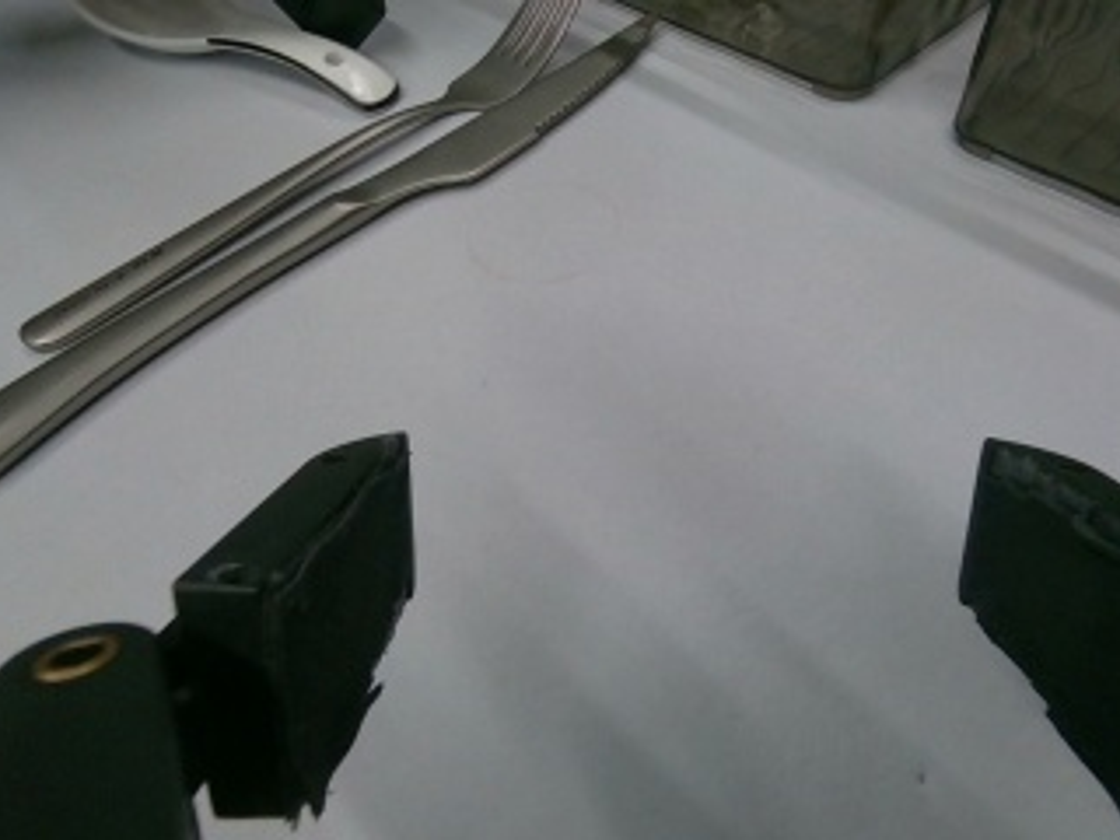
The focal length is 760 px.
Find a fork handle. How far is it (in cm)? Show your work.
Pixel: (103, 299)
Opposite edges: (30, 343), (448, 102)
Size in the image = √((448 − 30)² + (343 − 102)²) = 482 px
True size ≈ 12.7 cm
Depth = focal length × true size ÷ size in the image = 760 × 12.7 ÷ 482 = 20.0 cm
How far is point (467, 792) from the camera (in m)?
0.114
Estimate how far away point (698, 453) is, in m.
0.149
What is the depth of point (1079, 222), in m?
0.185
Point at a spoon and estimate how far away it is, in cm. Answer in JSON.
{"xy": [285, 43], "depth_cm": 24.5}
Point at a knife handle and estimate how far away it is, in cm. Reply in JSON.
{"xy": [15, 418], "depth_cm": 16.5}
